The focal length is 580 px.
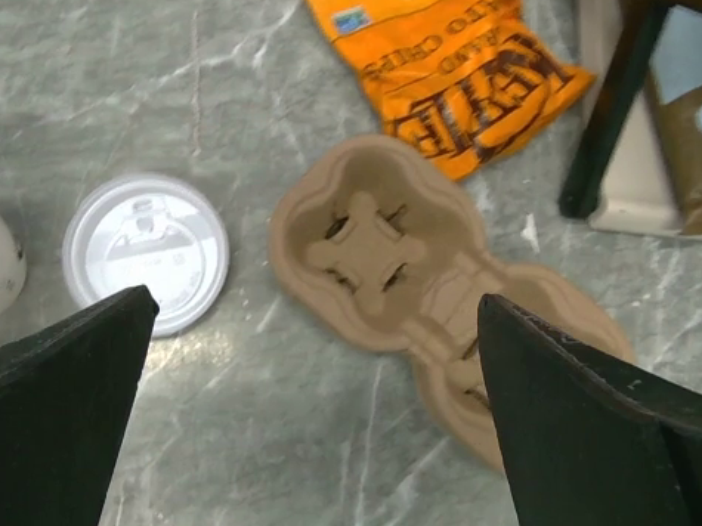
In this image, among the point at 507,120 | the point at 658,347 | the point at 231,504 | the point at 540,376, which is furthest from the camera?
the point at 658,347

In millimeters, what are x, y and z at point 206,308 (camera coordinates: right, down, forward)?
(-84, 26, 335)

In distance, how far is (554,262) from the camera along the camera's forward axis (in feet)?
1.32

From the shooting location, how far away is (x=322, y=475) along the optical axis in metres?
0.35

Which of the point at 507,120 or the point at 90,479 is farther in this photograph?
the point at 507,120

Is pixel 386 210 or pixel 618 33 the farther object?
pixel 618 33

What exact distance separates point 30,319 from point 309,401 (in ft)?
0.56

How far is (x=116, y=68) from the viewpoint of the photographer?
0.37 metres

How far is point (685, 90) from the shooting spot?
38.0cm

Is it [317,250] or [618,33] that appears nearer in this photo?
[317,250]

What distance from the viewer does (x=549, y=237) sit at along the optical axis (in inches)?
16.01

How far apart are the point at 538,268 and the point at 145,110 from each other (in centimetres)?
26.1

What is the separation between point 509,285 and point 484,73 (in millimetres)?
140

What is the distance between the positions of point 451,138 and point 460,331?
5.14 inches

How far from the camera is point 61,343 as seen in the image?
103 mm

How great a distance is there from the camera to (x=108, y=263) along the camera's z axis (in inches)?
13.13

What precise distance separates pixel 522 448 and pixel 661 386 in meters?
0.04

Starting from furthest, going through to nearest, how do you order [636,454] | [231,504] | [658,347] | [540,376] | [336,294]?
[658,347] > [231,504] > [336,294] > [540,376] > [636,454]

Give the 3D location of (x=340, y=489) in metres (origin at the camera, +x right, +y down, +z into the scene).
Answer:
(-0.006, 0.133, 0.346)

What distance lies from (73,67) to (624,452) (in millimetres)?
387

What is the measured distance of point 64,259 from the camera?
0.32 metres

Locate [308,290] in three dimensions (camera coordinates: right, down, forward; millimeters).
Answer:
(-22, 14, 296)

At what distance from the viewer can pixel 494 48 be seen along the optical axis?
37.3cm
